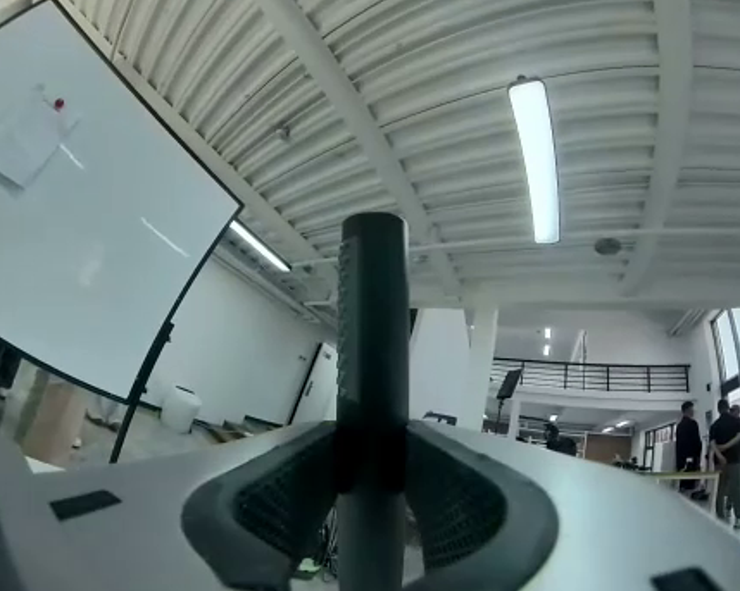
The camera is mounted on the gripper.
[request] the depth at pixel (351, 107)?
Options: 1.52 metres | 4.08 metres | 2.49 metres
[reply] 1.52 metres
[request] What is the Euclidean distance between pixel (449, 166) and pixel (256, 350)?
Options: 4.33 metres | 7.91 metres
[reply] 4.33 metres
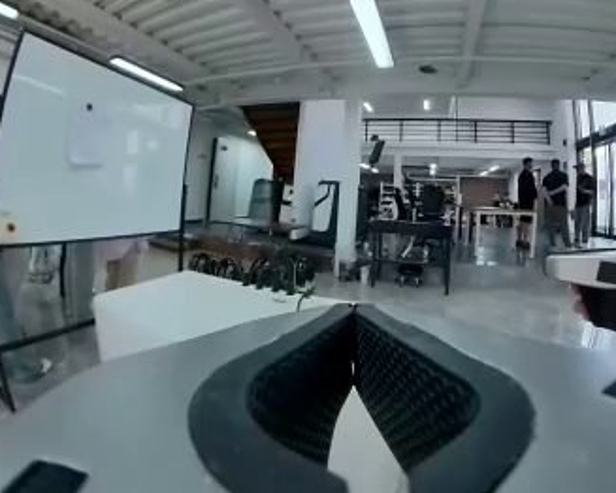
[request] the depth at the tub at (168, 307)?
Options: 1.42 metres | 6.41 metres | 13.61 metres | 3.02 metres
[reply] 1.42 metres
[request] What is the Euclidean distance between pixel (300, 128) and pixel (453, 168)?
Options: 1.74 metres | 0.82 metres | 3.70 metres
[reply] 3.70 metres
